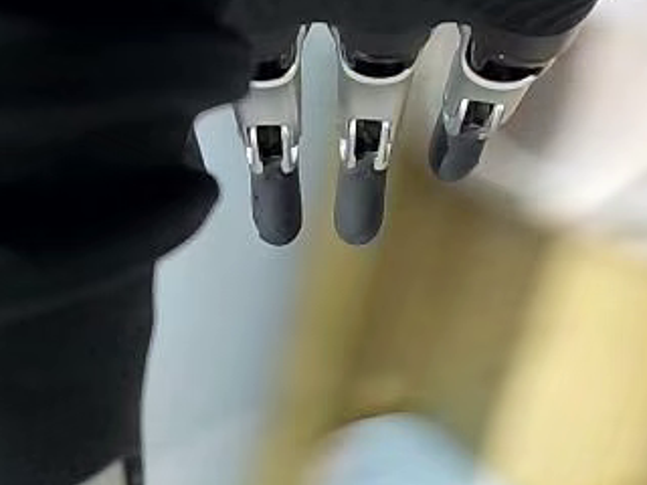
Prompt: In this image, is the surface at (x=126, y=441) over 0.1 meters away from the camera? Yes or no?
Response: No

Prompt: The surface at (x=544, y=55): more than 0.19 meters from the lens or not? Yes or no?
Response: No

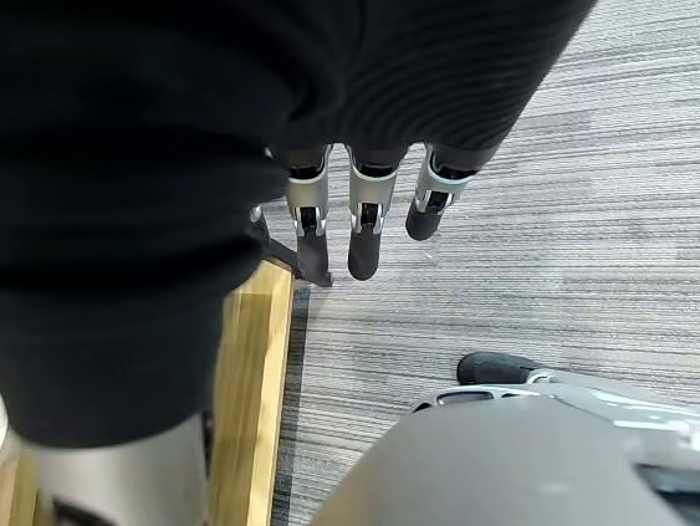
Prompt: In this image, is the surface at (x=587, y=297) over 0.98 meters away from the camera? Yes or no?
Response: No

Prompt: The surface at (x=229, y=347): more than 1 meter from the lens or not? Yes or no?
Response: No

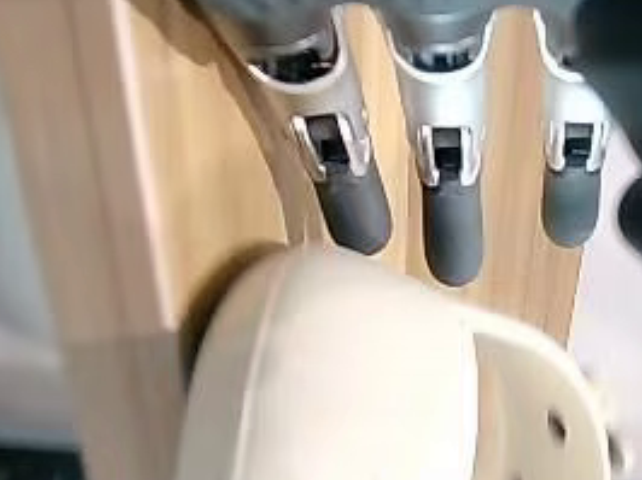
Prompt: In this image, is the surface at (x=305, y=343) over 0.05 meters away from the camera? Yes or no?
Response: Yes

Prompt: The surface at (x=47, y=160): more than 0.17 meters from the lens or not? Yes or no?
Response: No

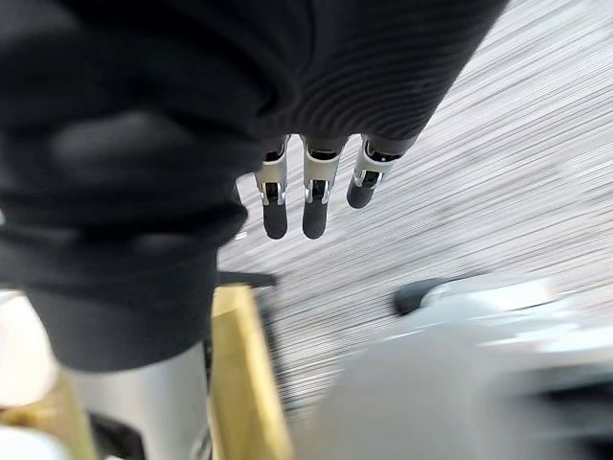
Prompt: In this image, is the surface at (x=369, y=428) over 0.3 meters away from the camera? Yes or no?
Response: No

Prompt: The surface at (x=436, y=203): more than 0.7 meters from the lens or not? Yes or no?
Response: No

